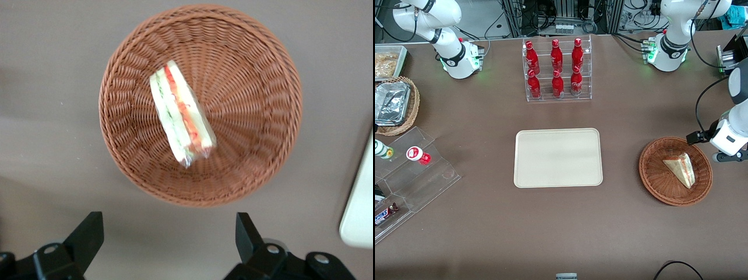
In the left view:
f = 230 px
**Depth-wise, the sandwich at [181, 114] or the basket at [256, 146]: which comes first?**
The sandwich is in front.

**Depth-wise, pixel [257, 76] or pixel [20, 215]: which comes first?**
Pixel [257, 76] is in front.

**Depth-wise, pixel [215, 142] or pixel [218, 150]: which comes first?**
Pixel [215, 142] is in front.

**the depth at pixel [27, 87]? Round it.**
37cm or so.

